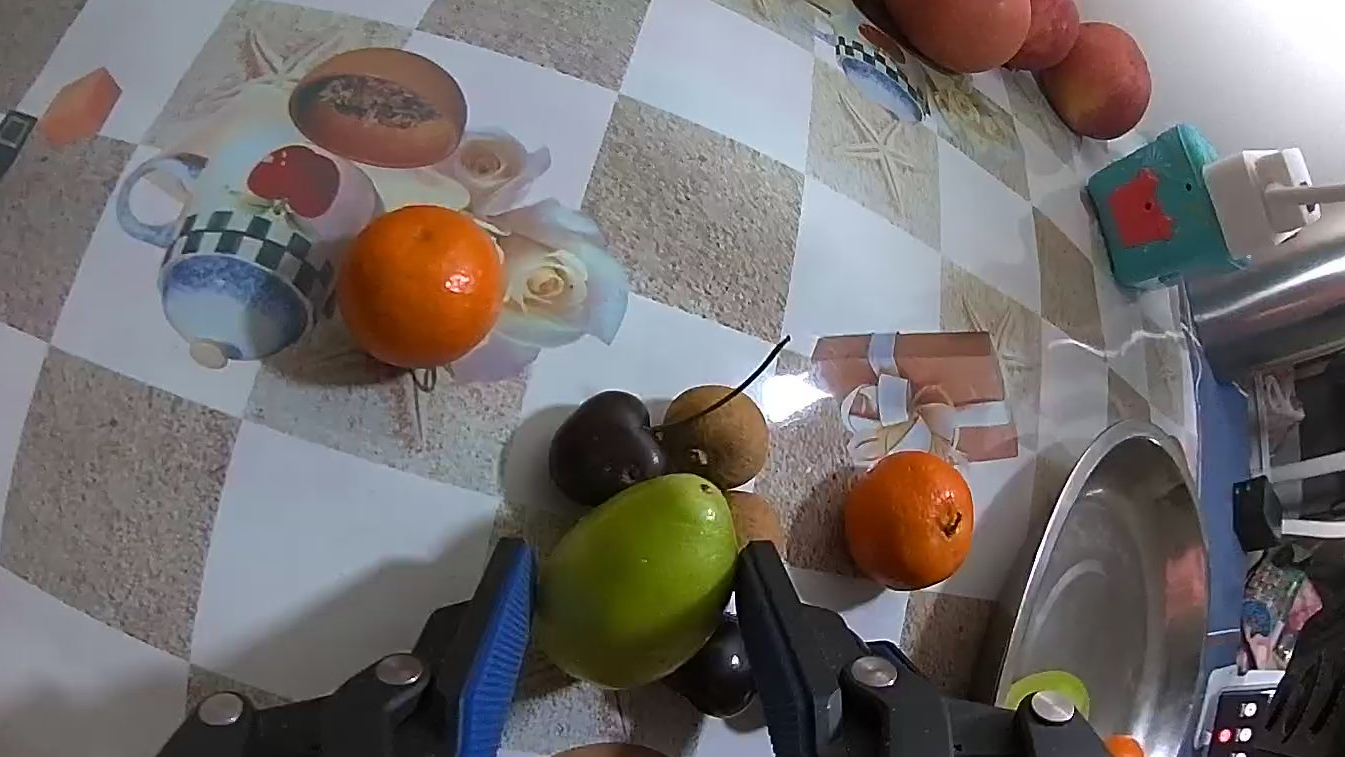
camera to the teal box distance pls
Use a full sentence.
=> The z-distance from the camera to the teal box is 0.244 meters.
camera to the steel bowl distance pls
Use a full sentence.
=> The z-distance from the camera to the steel bowl is 0.222 meters.
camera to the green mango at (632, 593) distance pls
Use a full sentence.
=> The z-distance from the camera to the green mango at (632, 593) is 0.108 meters.
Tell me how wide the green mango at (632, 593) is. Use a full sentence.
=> The width across the green mango at (632, 593) works out to 0.034 meters.
